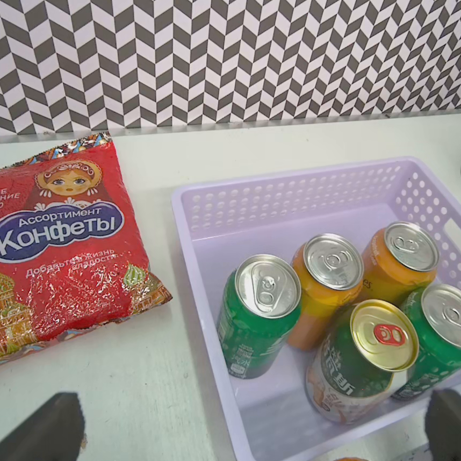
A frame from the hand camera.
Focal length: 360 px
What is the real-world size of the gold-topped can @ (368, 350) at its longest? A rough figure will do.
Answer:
Probably 114 mm.
